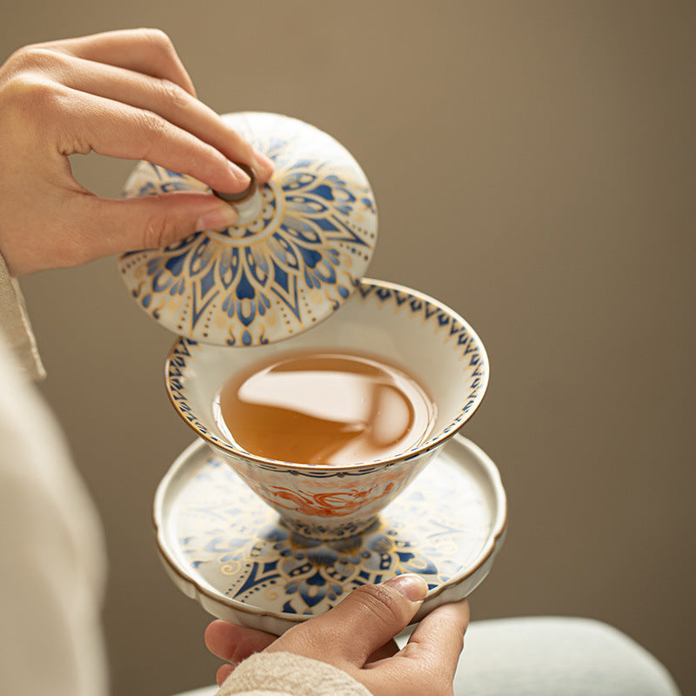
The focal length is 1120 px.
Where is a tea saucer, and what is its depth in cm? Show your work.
Pixel: (325, 571)
Opposite edges: (158, 550), (503, 529)
Size in pixels = sqrt((503 - 158)**2 + (550 - 529)**2) = 346 px
Real size ~ 11.2 cm
Distance = focal length * real size / size in pixels = 1120 * 11.2 / 346 = 36.3 cm
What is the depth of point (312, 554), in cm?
35.7
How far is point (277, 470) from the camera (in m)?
0.310
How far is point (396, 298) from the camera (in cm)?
37.0
